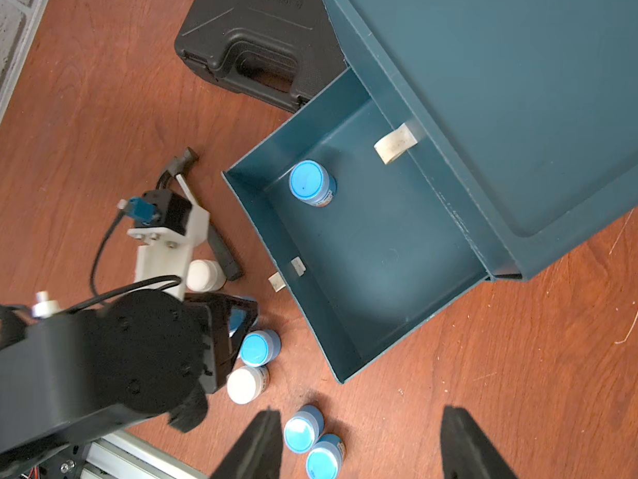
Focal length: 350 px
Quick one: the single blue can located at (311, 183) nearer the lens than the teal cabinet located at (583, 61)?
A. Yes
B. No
B

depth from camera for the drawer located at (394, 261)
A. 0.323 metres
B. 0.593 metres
A

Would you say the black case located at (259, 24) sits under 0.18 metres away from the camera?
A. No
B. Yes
A

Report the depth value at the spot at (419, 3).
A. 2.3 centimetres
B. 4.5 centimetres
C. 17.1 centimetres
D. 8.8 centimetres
C

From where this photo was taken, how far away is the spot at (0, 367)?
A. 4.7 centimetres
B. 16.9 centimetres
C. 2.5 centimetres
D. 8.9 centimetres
B

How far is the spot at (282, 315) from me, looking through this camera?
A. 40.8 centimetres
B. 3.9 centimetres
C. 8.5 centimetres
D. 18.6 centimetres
A

